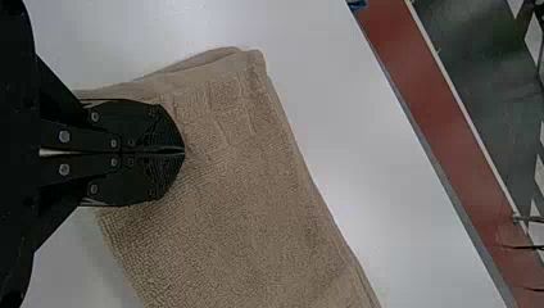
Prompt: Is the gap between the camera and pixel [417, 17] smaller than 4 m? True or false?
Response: true

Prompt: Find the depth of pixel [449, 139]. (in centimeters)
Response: I'd say 215.9 cm.

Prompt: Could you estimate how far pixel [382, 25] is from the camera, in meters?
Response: Close to 1.954 m.

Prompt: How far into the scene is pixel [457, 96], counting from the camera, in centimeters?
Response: It's about 240.2 cm away.

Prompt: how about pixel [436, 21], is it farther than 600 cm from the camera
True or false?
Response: false

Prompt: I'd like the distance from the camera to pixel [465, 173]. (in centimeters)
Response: The camera is 219.3 cm from pixel [465, 173].

